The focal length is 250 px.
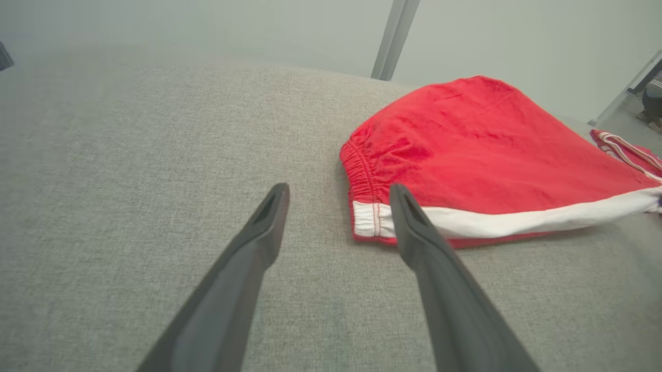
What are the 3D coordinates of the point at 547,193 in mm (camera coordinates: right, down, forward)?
(192, 13, 217)

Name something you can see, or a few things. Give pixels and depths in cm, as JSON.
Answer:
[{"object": "garment", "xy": [481, 150], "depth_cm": 24.1}]

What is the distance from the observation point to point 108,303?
125mm

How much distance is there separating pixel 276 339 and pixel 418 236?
10.3 cm

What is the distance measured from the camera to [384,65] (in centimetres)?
72.1

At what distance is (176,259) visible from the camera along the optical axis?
146 mm

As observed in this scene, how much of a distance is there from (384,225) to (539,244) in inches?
6.07

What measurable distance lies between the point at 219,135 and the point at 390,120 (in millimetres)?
152

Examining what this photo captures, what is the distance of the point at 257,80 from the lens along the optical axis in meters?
0.31

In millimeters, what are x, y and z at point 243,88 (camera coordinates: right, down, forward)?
(-101, -104, 288)

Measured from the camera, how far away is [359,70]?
28.19 inches

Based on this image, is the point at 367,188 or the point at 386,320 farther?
the point at 367,188

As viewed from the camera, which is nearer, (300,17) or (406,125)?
(406,125)

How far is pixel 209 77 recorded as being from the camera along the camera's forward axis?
11.52 inches

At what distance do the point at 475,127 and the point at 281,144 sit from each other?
7.67 inches

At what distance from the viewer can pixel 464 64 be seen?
0.75 m

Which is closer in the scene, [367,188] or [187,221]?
[187,221]

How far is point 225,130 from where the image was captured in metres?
0.23
